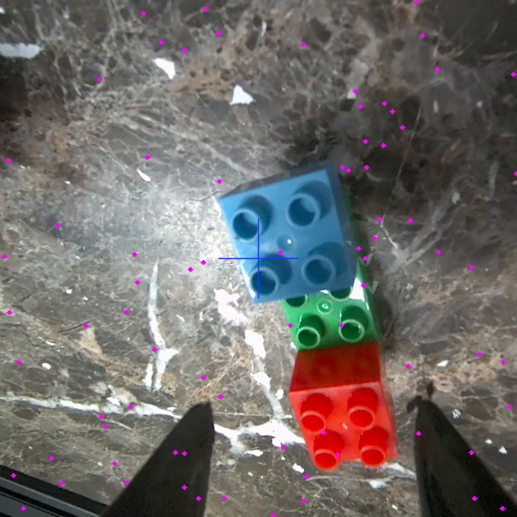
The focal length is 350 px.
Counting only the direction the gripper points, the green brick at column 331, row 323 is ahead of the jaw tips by 0.04 m.
